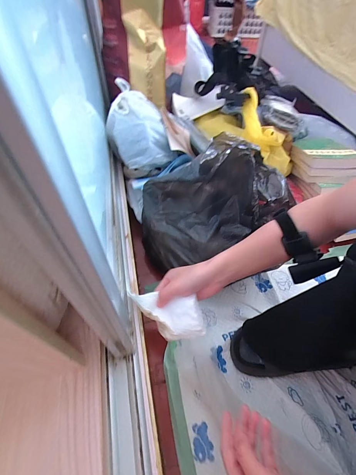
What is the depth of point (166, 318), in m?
0.360
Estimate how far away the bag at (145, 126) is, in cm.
63.1
